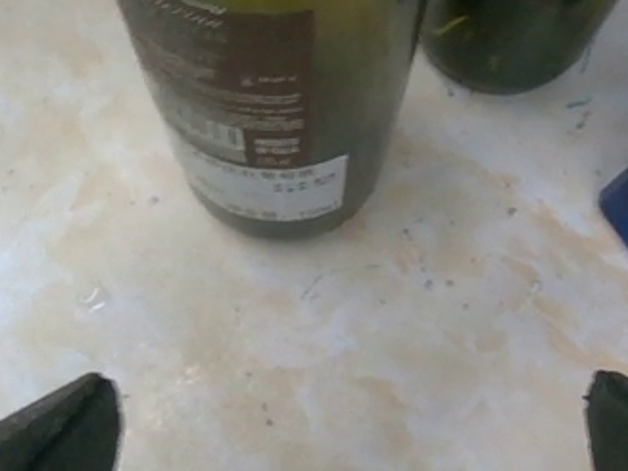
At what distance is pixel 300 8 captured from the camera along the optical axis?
0.153m

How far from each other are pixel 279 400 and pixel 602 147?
0.519 feet

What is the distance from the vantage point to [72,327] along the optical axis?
0.297 m

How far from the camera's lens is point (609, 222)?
31.1cm

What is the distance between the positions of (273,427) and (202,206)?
3.19 inches

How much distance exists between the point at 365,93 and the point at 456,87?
0.136 m

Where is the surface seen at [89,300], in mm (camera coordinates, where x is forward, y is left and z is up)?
(300, 79, -23)

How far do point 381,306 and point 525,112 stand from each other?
9.7 cm

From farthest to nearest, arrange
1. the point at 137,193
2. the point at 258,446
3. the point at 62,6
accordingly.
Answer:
the point at 62,6
the point at 137,193
the point at 258,446

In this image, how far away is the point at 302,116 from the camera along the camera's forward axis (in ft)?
0.645

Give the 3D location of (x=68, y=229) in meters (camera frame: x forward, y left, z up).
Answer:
(0.307, 0.088, 0.002)

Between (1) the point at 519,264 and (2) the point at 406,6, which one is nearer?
(2) the point at 406,6

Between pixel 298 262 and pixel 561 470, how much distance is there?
12.0 centimetres

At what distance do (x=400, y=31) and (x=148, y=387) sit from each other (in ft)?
0.537

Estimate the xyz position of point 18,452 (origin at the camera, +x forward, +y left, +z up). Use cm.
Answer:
(10.9, 3.8, -2.8)

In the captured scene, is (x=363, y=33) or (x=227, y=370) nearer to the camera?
(x=363, y=33)

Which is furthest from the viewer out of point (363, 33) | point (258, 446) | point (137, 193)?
point (137, 193)

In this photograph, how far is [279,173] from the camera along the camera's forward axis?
0.230 metres

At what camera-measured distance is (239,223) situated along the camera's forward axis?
28.5cm

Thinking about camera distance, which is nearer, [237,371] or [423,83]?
[237,371]

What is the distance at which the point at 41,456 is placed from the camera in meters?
0.116

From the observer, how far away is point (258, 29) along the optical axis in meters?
0.157

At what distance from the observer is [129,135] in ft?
1.043
